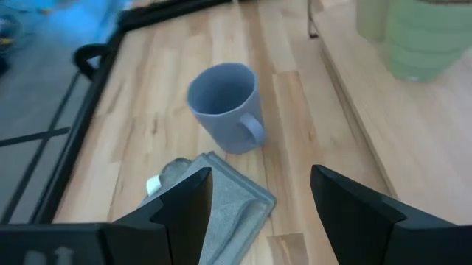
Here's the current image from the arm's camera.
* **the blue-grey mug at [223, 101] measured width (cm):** 8
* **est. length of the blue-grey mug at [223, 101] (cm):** 12
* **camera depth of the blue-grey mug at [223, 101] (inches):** 13
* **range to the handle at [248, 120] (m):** 0.26
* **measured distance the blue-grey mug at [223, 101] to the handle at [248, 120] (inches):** 4
